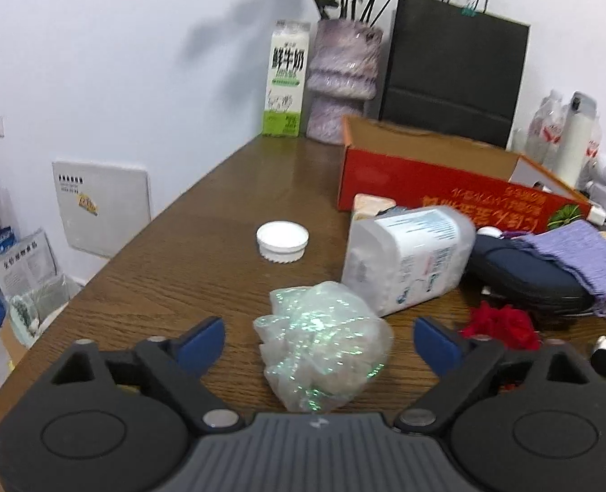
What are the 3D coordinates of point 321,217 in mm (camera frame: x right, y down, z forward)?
(19, -29, 340)

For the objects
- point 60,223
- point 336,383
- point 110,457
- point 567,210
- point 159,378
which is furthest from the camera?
point 60,223

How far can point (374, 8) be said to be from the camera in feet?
1.83

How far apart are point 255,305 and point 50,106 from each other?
3.552 feet

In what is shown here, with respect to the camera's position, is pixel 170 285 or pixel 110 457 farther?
pixel 170 285

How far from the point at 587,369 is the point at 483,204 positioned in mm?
300

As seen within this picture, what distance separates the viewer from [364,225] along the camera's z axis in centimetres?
19.8

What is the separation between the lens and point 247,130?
744 mm

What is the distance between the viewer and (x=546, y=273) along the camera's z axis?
0.18m

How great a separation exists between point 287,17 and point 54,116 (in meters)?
0.79

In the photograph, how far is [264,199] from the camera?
0.36 m

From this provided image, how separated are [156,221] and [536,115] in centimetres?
78.0

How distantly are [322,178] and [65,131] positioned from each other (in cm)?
90.3

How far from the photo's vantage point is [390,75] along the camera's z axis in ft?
1.76

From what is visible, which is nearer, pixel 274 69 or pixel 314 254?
pixel 314 254

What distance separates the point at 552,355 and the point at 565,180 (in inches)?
26.10

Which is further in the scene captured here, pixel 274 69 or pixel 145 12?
pixel 145 12

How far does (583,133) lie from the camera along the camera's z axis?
46.1 centimetres

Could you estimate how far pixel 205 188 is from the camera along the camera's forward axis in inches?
14.90

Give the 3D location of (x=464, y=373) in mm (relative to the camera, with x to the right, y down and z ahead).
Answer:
(40, 33, 74)

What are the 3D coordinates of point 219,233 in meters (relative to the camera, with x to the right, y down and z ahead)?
(-0.074, -0.011, 0.294)

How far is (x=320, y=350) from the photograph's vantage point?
0.13m

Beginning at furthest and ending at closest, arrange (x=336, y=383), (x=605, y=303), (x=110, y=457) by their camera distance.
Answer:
(x=605, y=303), (x=336, y=383), (x=110, y=457)
